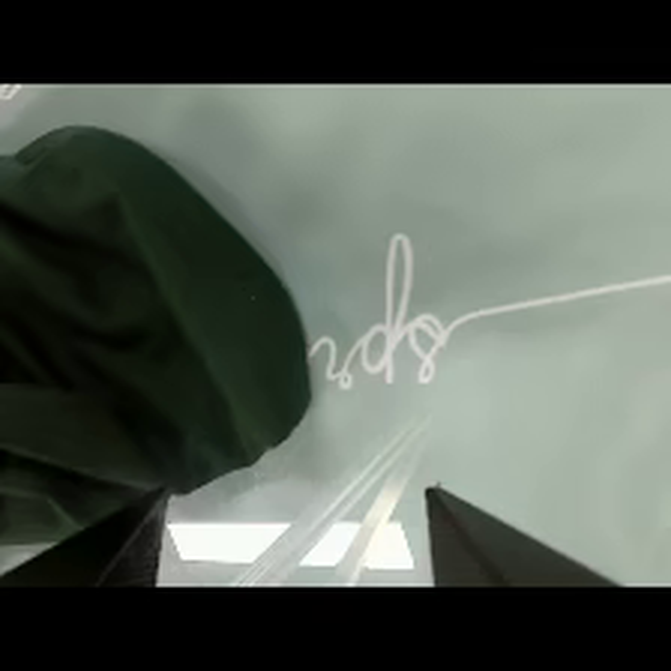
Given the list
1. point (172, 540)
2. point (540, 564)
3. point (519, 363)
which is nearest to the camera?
point (540, 564)

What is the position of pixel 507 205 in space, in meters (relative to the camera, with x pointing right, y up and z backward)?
(0.059, 0.046, -0.189)

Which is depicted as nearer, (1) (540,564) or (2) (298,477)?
(1) (540,564)

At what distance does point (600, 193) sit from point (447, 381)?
72mm

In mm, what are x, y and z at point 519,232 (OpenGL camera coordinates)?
(63, 39, -190)

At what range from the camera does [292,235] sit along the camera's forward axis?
0.23m

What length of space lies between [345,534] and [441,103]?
0.16 m

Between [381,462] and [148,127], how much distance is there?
0.14m

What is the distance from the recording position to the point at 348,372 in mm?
238

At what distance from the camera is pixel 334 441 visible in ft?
0.83

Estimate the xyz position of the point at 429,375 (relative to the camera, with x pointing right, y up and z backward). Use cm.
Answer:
(4.5, -0.1, -22.2)

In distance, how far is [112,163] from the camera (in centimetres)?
23.6

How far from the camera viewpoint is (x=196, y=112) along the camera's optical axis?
227mm

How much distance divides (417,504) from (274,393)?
65 mm

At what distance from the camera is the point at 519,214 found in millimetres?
188

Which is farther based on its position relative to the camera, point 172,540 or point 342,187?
point 172,540

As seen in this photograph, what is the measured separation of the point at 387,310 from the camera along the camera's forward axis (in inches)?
8.68

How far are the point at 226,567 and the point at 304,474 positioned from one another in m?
0.08

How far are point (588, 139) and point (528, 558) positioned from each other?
0.343 feet

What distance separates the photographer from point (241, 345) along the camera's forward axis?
244 mm

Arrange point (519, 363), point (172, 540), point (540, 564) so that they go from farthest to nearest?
point (172, 540), point (519, 363), point (540, 564)

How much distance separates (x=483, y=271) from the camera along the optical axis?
0.653 ft

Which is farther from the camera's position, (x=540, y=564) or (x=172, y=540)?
(x=172, y=540)
